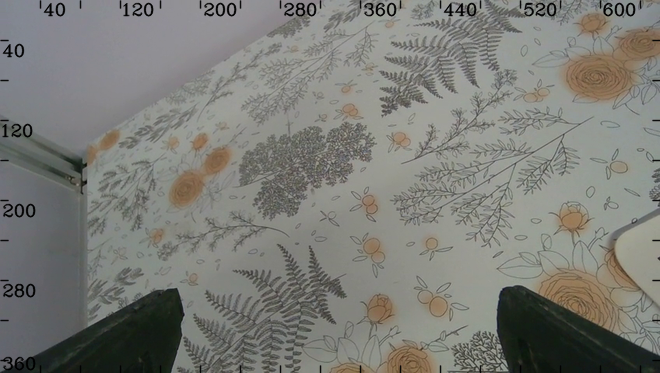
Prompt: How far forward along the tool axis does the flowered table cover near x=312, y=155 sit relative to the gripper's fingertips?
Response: 8.4 inches

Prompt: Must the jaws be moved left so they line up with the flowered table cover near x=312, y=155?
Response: Yes

